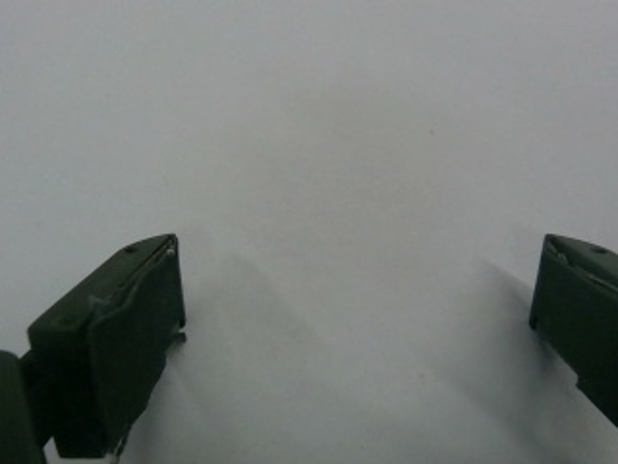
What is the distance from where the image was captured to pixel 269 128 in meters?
0.129

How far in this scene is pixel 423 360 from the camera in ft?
0.314

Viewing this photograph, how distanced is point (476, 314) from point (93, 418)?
8.2 cm

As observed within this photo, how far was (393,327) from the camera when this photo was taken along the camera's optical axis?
0.099 m

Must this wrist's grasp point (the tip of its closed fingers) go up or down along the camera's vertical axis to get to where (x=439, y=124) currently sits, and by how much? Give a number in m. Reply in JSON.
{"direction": "up", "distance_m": 0.039}

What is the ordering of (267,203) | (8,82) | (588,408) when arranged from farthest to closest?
(8,82) → (267,203) → (588,408)

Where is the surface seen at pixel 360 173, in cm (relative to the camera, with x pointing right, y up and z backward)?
(1.5, 1.7, -12.0)

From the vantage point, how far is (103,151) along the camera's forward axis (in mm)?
127

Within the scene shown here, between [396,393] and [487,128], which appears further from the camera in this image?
[487,128]

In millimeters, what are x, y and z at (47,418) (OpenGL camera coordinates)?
(-37, -26, -60)

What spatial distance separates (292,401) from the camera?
92 mm

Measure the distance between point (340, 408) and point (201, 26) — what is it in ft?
0.452

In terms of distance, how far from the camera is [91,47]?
5.91 inches

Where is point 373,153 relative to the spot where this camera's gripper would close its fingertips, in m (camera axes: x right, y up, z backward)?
(0.007, 0.030, -0.011)

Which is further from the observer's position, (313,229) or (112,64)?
(112,64)

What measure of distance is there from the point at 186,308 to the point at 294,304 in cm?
2.6

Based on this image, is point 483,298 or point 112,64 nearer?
point 483,298

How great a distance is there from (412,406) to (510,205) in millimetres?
61

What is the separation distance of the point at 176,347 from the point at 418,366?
5.6 centimetres

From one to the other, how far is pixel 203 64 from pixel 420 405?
124mm

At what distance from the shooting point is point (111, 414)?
0.063m

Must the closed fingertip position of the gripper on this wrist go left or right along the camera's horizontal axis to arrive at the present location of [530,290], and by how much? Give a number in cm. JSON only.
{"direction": "right", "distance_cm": 4.3}

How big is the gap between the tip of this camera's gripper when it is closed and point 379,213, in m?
0.013

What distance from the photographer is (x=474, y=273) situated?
105 millimetres

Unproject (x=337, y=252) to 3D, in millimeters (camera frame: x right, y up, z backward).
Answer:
(7, -5, -109)

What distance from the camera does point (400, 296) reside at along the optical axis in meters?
0.103

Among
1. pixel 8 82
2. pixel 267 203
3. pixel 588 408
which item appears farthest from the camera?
pixel 8 82
